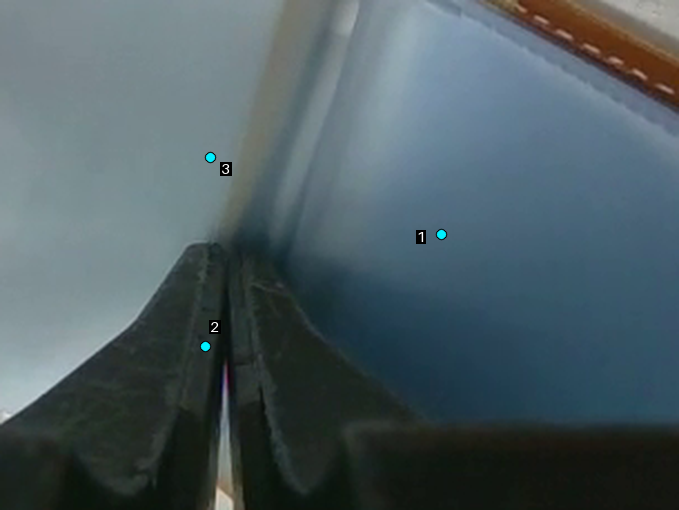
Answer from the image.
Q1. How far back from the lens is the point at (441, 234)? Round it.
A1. 13 cm.

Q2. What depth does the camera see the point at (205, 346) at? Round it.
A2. 10 cm.

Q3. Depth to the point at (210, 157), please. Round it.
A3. 14 cm.

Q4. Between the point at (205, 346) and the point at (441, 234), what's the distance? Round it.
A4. 4 cm.

